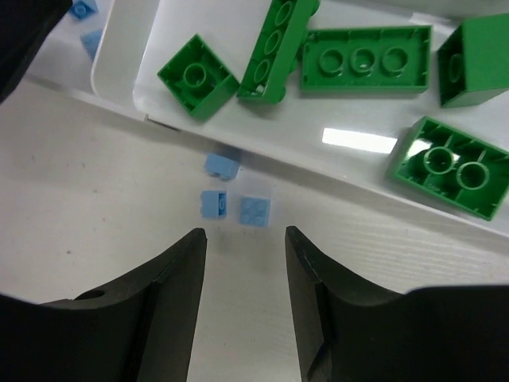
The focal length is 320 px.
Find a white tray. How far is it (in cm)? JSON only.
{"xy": [342, 137], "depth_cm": 17.7}
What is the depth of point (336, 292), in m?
0.072
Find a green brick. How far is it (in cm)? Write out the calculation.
Pixel: (196, 77)
Edge pixels: (175, 54), (221, 106)
Span in the image = sqrt((221 - 175)^2 + (106 - 54)^2) = 69 px
True span: about 3.7 cm
Depth = focal length * true span / span in the image = 320 * 3.7 / 69 = 17.2 cm
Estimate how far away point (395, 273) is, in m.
0.175
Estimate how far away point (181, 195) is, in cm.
20.1
